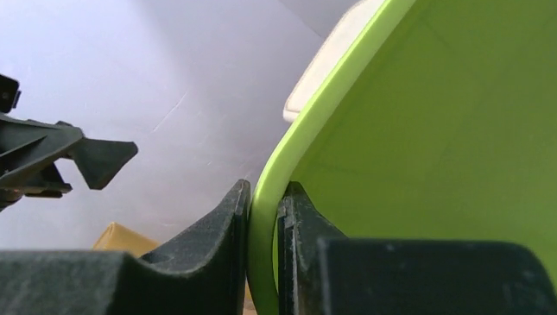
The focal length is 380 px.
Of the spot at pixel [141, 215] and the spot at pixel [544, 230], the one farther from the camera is the spot at pixel [141, 215].
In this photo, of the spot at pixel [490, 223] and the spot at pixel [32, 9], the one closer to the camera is the spot at pixel [490, 223].
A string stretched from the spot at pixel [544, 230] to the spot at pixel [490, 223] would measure 39 mm.
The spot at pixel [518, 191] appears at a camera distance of 198 mm.
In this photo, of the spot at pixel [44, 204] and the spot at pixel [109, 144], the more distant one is the spot at pixel [44, 204].
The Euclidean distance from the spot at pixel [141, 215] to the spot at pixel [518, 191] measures 643 mm.
